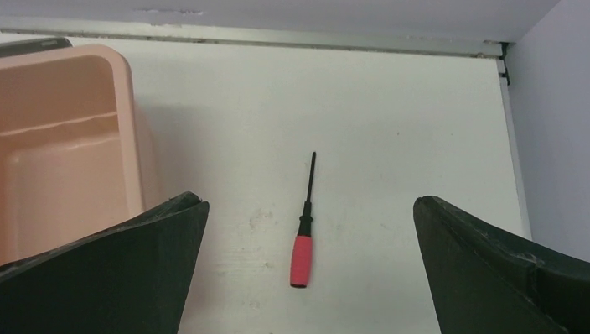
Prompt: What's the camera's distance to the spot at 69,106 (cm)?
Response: The spot at 69,106 sits about 39.2 cm away.

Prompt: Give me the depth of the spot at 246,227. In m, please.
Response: It's about 0.434 m away.

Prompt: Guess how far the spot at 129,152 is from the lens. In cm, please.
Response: Estimated at 30.5 cm.

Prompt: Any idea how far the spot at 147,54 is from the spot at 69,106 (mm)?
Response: Around 138 mm.

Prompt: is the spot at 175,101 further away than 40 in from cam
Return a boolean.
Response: false

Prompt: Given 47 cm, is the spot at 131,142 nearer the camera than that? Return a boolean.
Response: true

